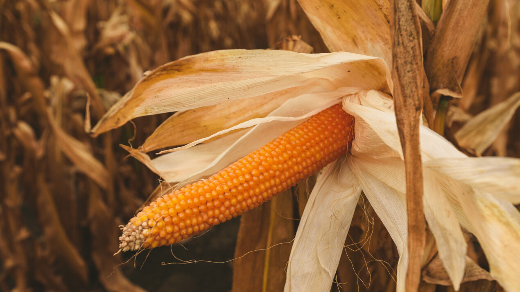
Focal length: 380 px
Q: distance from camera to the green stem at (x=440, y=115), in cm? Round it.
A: Approximately 27 cm.
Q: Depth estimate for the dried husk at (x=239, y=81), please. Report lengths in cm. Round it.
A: It's 25 cm away.
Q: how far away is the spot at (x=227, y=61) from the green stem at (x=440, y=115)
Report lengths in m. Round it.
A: 0.16 m or so.
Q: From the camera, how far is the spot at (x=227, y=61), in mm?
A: Around 255 mm.
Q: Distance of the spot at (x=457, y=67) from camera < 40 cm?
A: yes
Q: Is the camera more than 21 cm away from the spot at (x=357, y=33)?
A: yes
